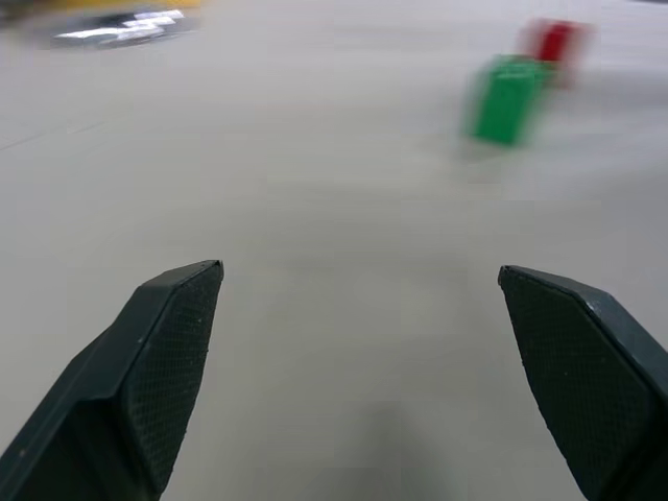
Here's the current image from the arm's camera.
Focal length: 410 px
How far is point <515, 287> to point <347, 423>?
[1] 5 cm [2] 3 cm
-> 1
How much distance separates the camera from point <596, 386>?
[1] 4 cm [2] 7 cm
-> 2
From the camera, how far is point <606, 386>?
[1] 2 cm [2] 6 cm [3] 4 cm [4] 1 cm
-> 2
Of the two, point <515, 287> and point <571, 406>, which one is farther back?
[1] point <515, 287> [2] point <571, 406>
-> 1
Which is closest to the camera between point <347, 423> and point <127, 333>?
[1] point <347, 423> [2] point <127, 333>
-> 2
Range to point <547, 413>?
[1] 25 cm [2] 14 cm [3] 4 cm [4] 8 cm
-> 4
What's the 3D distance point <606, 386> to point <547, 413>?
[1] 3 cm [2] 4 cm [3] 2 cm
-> 3
